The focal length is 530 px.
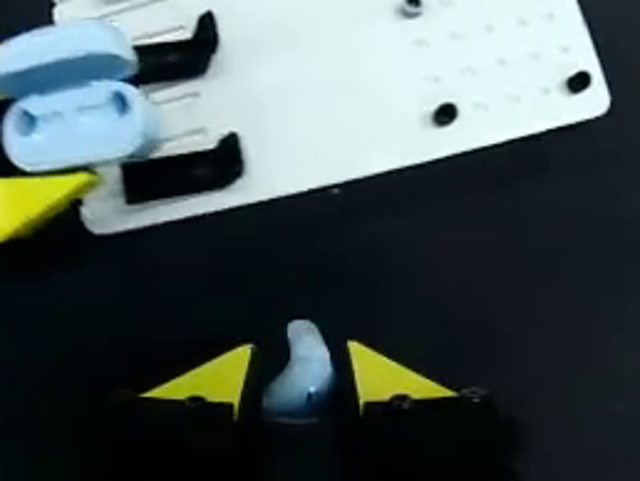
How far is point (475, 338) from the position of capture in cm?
26.8

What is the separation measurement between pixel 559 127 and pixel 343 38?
127mm

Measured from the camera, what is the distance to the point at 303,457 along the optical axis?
0.274 metres

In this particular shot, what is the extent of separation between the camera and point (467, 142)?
258mm

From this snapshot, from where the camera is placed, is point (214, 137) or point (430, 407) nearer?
point (430, 407)

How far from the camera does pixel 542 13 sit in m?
0.252

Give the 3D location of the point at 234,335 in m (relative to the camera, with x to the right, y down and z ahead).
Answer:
(-0.044, 0.051, 0.270)

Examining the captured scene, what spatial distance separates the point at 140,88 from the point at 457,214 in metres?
0.179

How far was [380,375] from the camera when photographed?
0.105 metres

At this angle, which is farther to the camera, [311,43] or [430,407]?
[311,43]

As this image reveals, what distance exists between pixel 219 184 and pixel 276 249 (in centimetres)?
4.5

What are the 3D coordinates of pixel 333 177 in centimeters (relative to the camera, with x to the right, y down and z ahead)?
(0.7, -3.1, 26.1)

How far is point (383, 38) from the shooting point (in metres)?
0.256

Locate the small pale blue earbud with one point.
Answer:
(298, 360)

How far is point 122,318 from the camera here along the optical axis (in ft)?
0.891

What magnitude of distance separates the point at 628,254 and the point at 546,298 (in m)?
0.057

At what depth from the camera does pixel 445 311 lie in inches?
10.54

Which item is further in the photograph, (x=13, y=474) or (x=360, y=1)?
(x=13, y=474)
